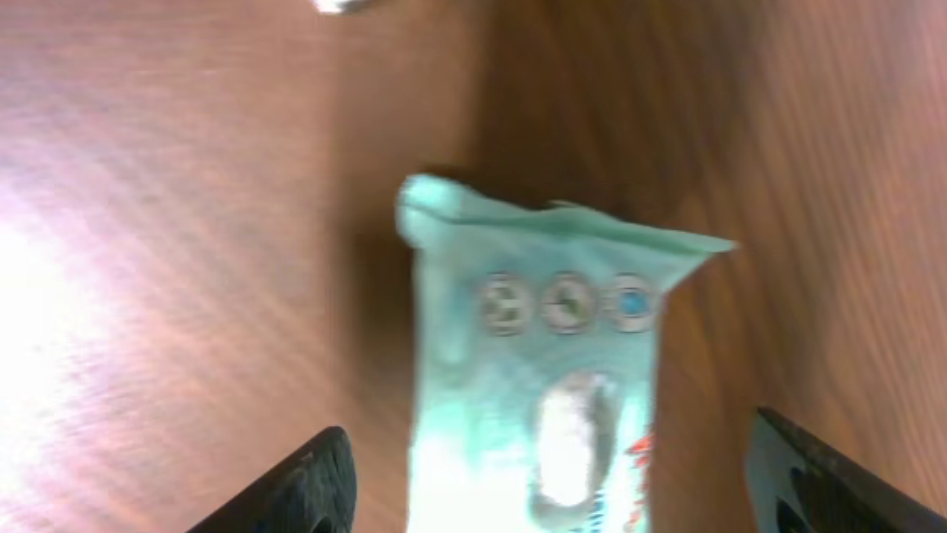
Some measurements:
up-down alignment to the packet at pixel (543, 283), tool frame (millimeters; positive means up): 14
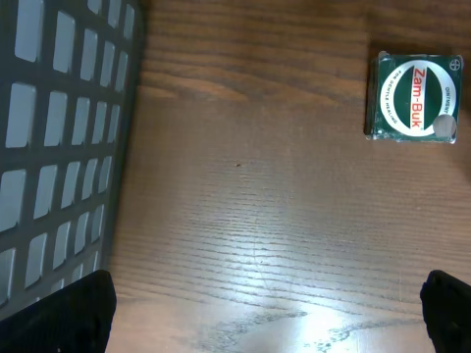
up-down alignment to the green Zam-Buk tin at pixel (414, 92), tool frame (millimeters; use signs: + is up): 25
